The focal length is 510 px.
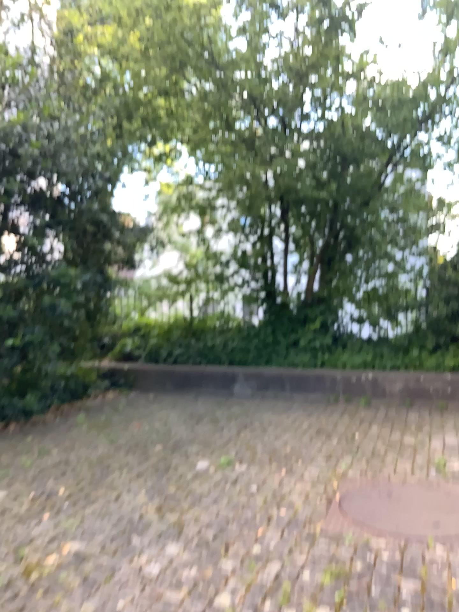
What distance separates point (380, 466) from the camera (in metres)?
3.69

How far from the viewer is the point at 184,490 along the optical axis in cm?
326

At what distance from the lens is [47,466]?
366 centimetres

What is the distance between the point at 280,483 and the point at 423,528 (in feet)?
3.15

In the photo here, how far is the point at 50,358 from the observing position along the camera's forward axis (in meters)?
4.55

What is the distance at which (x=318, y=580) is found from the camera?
2223 mm

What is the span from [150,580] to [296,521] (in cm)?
93

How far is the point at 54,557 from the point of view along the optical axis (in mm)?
2449

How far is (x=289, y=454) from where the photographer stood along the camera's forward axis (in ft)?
12.9

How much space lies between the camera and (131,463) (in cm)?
372

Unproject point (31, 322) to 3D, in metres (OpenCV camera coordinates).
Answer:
(-1.75, 0.21, 4.55)

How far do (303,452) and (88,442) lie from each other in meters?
1.74

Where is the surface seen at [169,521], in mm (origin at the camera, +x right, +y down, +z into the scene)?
(-323, 1220, 2826)

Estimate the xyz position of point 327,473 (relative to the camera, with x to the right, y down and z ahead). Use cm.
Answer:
(69, 121, 356)

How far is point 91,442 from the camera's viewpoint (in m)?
4.19
